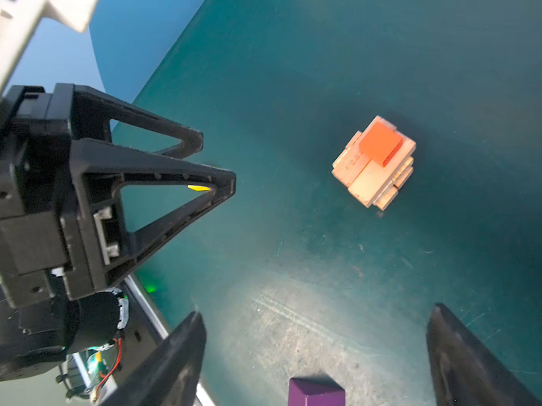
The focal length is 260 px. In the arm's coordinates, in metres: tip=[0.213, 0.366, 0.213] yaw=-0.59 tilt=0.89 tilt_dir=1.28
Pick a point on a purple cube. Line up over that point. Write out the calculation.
Purple cube: at (315, 401)
Where the gripper would land: (369, 296)
Error right in the image ≈ -0.053 m
Error up in the image ≈ -0.080 m
Image right, in the arm's axes = (cos(yaw), sin(yaw)) = (cos(-0.59), sin(-0.59)) = (0.831, -0.556)
Image up, in the arm's axes = (-sin(yaw), cos(yaw)) = (0.556, 0.831)
Move = error right × image right + error up × image up = -0.053 × (0.831, -0.556) + (-0.080) × (0.556, 0.831) = (-0.089, -0.037) m
New position = tip + move = (0.213, 0.366) + (-0.089, -0.037) = (0.124, 0.329) m
Length of the move = √((-0.089)² + (-0.037)²) = 0.096 m
Already lined up (within 0.02 m)? 0.096 ≥ 0.02, so no
